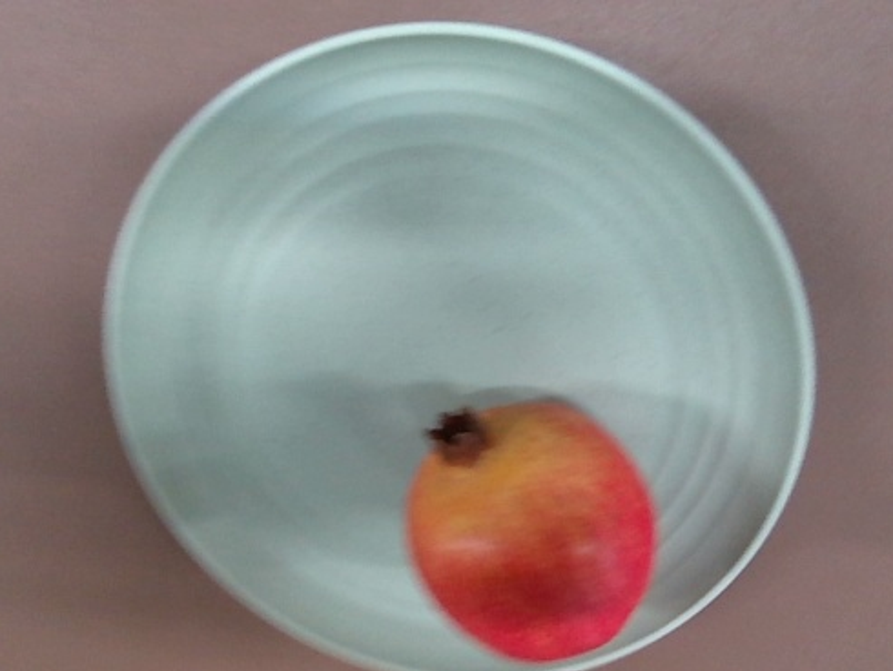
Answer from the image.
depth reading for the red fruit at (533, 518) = 7.8 inches
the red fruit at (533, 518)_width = 2.9 inches
